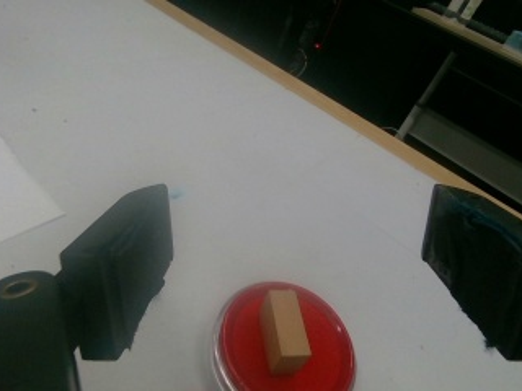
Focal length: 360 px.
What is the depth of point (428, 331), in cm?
24.6
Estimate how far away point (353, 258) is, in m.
0.28
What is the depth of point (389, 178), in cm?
39.1
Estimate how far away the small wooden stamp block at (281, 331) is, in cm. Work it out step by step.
Real size ≈ 2.2 cm
Edges: (263, 336), (305, 325)
Size in the image = √((305 - 263)² + (336 - 325)²) = 43 px
Distance = focal length · real size / size in the image = 360 · 2.2 / 43 = 18.4 cm
